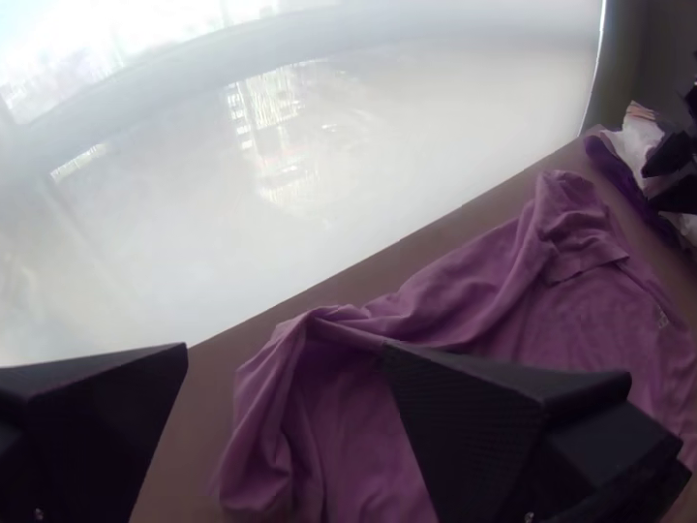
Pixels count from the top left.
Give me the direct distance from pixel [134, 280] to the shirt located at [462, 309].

Roughly 34.6 cm

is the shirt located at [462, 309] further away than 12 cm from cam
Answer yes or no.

Yes

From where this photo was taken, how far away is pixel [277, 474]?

Roughly 18.1 cm

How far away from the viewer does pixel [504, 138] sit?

Roughly 46.9 cm

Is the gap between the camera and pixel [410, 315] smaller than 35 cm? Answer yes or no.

Yes

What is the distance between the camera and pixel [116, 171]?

Roughly 25.1 cm

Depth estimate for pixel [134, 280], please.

Roughly 32.6 cm

